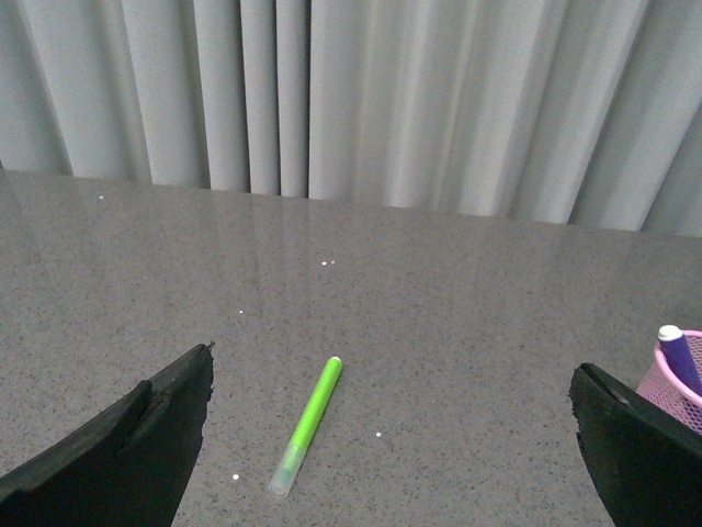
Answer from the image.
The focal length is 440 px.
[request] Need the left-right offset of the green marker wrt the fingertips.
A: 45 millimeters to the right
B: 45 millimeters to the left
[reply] B: 45 millimeters to the left
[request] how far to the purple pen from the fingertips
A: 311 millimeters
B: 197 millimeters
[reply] A: 311 millimeters
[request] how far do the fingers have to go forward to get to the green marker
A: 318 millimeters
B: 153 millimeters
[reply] B: 153 millimeters
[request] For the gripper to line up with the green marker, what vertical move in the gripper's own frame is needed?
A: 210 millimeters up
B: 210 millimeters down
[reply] B: 210 millimeters down
